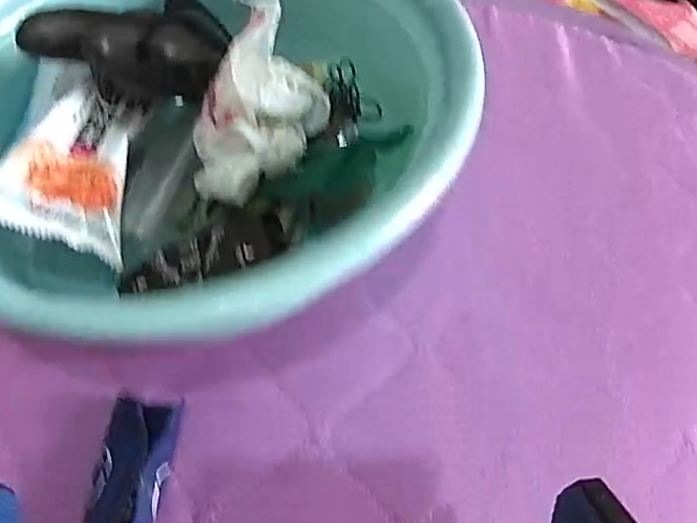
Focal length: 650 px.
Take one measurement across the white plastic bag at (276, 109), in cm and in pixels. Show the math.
Physical size ≈ 5.5 cm
Endpoints: (210, 88), (324, 125)
Apparent size = √((324 - 210)² + (125 - 88)²) = 120 px
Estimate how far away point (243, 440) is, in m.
0.27
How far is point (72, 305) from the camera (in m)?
0.20
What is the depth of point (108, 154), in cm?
28.2
